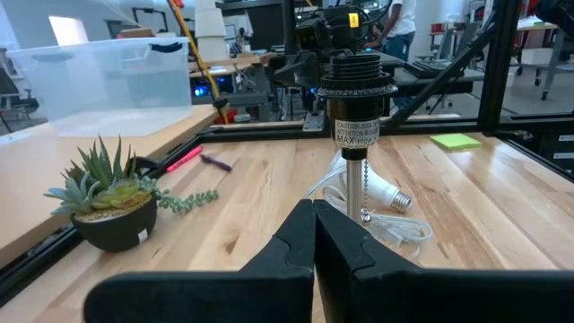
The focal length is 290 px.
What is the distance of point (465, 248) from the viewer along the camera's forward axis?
328 millimetres

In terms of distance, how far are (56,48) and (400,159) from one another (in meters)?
0.905

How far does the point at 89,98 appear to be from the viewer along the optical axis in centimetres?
81.5

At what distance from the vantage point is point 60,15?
4.630 meters

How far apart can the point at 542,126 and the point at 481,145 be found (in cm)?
19.6

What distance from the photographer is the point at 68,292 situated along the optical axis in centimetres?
31.3

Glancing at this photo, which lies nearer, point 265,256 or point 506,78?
point 265,256

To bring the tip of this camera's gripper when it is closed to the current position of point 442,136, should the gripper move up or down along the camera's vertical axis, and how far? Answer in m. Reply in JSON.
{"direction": "up", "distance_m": 0.080}

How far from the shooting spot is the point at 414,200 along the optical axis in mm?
425

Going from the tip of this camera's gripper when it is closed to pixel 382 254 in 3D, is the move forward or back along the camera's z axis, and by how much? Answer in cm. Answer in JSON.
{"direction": "back", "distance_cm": 4.5}

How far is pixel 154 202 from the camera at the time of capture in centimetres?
39.5

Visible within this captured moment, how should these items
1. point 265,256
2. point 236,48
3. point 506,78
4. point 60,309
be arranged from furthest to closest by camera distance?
point 236,48 > point 506,78 > point 60,309 > point 265,256

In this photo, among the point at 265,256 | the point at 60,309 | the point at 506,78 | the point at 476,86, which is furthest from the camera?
the point at 476,86

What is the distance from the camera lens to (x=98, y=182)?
35.3cm

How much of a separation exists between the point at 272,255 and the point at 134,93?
2.837ft

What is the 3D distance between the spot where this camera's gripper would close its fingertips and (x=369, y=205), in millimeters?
340

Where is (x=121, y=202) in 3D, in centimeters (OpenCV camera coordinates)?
(-20.1, 4.6, 34.6)

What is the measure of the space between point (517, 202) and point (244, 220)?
38.1 centimetres

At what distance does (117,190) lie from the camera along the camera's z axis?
358mm

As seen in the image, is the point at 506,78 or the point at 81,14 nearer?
the point at 506,78

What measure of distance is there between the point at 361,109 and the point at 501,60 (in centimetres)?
62.4

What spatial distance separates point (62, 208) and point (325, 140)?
52.9 cm

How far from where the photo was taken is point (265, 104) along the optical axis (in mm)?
2416

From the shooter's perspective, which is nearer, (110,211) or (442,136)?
(110,211)

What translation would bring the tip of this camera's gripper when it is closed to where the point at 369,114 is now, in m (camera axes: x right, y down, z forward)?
(0.040, -0.050, 0.074)

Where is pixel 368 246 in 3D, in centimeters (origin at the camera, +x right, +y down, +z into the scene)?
(1.9, 1.9, 6.8)

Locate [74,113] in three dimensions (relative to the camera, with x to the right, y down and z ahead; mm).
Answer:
(-640, -150, 857)
